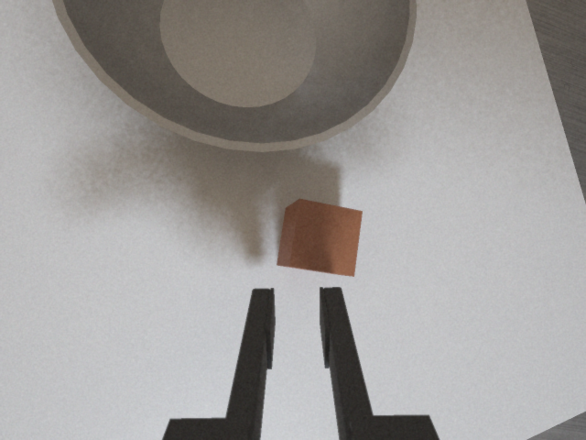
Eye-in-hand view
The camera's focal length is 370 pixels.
Q1. What's the distance from my viewpoint to the cube near (320, 237)?
1. 2 in 2. 9 in 3. 3 in 4. 6 in
A1. 4

Q2. What's the distance from my viewpoint to the bowl near (245, 63)?
1. 6 in 2. 4 in
A2. 1

Q3. What's the distance from my viewpoint to the point at (138, 270)?
1. 6 in 2. 11 in
A3. 1

Q4. What's the distance from my viewpoint to the point at (460, 2)?
1. 8 in 2. 15 in
A4. 1

Q5. What's the distance from my viewpoint to the point at (119, 306)?
1. 10 in 2. 6 in
A5. 2

Q6. What's the distance from my viewpoint to the point at (22, 40)?
1. 6 in 2. 3 in
A6. 1

Q7. Report the depth value at the point at (52, 152).
1. 6 in 2. 9 in
A7. 1

